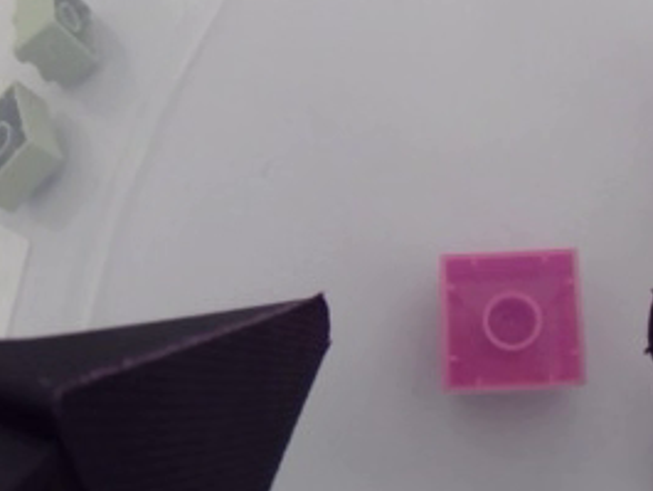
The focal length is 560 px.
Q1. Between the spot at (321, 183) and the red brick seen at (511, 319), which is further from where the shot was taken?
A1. the spot at (321, 183)

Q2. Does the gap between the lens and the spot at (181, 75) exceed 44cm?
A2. no

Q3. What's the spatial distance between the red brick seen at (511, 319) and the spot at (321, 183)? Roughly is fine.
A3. 7cm

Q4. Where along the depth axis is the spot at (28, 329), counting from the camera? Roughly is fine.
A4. 18cm

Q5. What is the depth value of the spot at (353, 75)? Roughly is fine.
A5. 17cm

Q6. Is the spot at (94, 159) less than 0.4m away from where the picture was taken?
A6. yes

